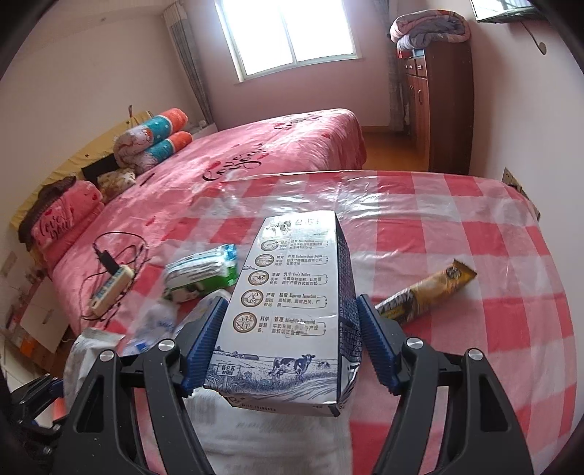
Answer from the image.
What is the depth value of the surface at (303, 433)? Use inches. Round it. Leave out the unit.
4
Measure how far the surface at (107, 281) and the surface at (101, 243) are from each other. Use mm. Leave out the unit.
493
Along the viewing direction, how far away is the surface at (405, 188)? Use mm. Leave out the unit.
291
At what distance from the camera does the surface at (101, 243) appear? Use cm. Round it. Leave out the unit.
77
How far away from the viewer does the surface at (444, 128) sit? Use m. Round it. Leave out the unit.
1.01
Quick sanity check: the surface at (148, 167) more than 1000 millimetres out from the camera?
yes
